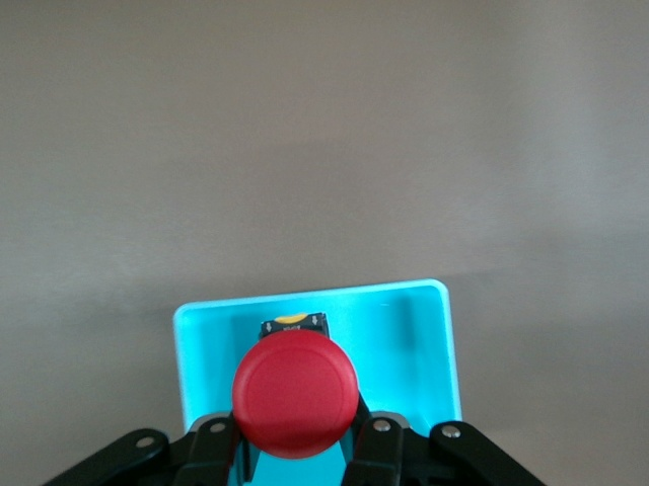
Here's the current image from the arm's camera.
In this image, how far are the gripper's fingertips from the red button located at 295,395? No need to be exact. Spell it out. -> Five centimetres.
